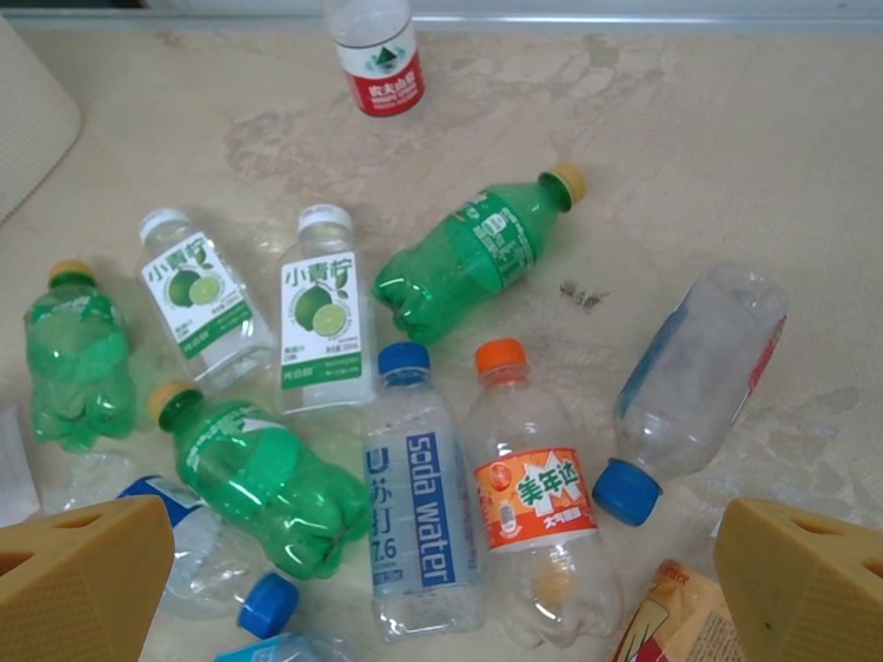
The distance separating the orange-capped bottle at (531, 504) from the fingertips is 18 cm.
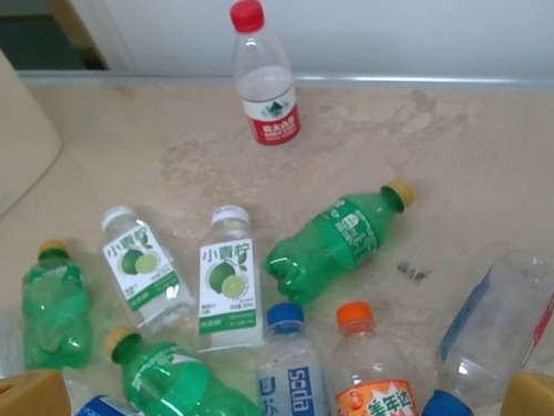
The distance separating the orange-capped bottle at (372, 398) from the fingertips is 23 cm.
